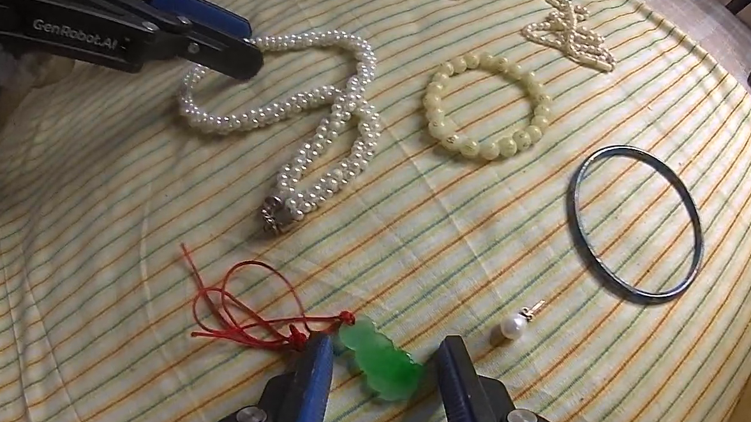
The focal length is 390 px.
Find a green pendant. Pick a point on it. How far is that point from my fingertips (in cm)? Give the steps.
Where the fingertips would meet: pixel (383, 348), depth ≈ 12.9 cm
Green pendant: pixel (388, 368), depth ≈ 11.5 cm
Forward = object depth − fingertip depth = 11.5 − 12.9 = -1.4 cm
Right of the fingertips ≈ 0.1 cm
Down from the fingertips ≈ 0.3 cm
Total distance = √(forward² + right² + down²) = √((-1.4)² + 0.1² + 0.3²) = 1.4 cm
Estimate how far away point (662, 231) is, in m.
0.13
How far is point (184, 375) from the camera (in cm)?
11.7
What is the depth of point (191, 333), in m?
0.12
